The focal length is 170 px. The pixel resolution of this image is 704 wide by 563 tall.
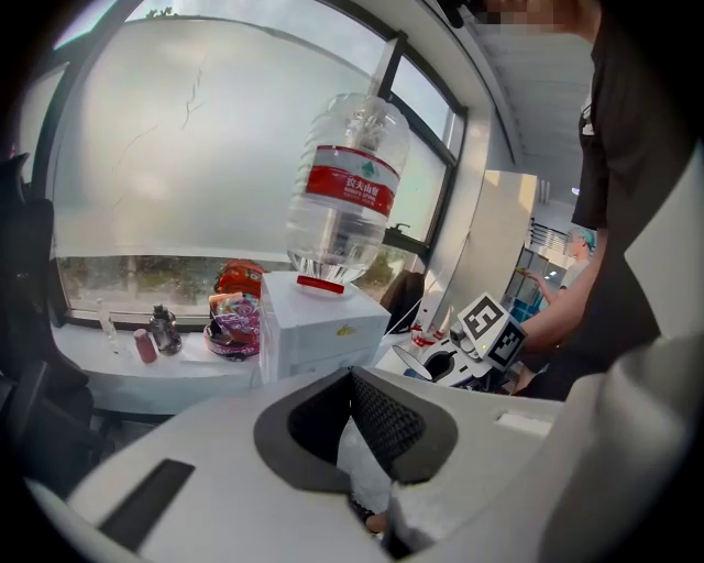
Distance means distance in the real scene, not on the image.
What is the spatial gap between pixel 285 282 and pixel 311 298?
0.351ft

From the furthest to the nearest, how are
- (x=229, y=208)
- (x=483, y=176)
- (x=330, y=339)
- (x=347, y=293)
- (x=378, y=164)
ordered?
(x=483, y=176), (x=229, y=208), (x=347, y=293), (x=330, y=339), (x=378, y=164)

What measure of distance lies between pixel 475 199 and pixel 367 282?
1.15m

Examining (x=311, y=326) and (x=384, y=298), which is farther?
(x=384, y=298)

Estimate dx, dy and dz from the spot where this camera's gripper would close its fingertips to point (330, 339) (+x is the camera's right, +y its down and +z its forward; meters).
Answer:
(-0.052, 0.071, 0.238)

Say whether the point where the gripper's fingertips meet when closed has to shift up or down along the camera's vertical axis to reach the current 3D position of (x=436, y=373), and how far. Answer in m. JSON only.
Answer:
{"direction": "down", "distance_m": 0.106}

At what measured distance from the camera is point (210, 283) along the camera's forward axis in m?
0.74

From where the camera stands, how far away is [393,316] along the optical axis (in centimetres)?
117.6

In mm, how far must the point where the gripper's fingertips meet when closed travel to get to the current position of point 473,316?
203

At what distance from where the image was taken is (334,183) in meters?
0.28

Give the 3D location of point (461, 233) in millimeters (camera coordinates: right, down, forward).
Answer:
(915, -403, 1200)

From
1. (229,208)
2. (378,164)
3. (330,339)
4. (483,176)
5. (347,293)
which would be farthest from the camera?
(483,176)

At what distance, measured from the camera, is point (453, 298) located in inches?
48.96

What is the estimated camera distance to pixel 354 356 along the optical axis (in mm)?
458

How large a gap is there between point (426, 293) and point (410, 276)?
387mm

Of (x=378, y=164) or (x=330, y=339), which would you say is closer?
(x=378, y=164)

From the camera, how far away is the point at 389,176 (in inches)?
12.16

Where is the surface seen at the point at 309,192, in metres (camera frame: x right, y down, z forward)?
(-0.082, -0.176, 0.300)

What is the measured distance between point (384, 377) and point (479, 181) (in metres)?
1.67

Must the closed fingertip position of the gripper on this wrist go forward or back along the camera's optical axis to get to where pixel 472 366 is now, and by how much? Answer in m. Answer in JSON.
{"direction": "forward", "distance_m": 0.079}

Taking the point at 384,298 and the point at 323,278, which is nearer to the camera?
the point at 323,278

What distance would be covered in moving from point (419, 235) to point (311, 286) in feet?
4.18

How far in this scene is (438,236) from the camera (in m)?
1.37

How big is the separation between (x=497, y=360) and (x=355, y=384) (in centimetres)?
20.3

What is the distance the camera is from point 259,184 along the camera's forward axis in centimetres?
65.9

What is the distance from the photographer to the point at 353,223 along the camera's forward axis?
321 mm

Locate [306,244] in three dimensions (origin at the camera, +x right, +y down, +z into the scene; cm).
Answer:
(-9.3, -7.8, 33.6)
